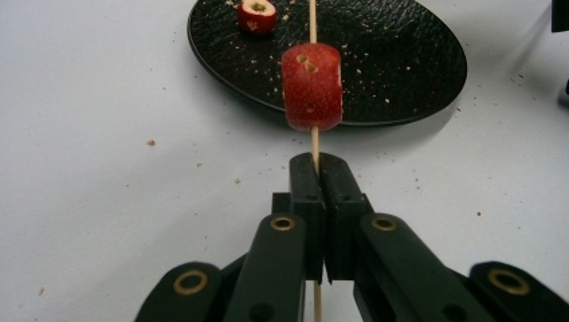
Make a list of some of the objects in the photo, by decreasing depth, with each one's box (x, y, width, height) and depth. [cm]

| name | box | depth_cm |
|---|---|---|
| black plate | [188, 0, 279, 126] | 22.3 |
| red fruit piece | [282, 43, 60, 88] | 10.2 |

